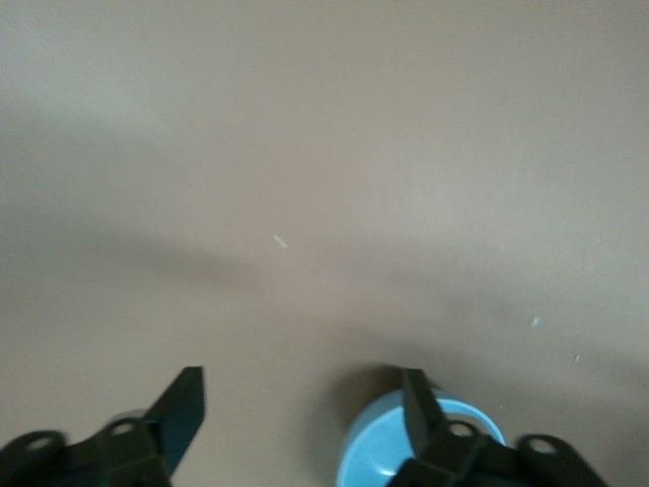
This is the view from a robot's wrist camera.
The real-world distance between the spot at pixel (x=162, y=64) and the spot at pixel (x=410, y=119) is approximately 184 mm.
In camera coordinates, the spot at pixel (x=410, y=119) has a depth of 302 mm.
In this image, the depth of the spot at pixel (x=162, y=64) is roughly 275 mm.
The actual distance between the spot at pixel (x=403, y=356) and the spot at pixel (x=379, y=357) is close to 20 mm.
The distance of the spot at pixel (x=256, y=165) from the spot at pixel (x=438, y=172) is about 143 mm.
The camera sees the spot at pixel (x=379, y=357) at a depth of 334 mm.
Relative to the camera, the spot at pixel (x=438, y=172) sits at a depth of 311 mm.
